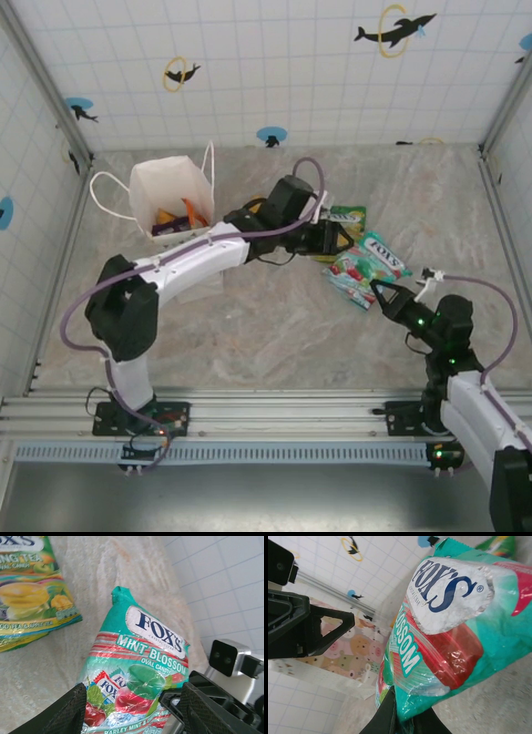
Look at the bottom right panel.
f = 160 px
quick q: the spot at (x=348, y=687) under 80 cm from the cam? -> Yep
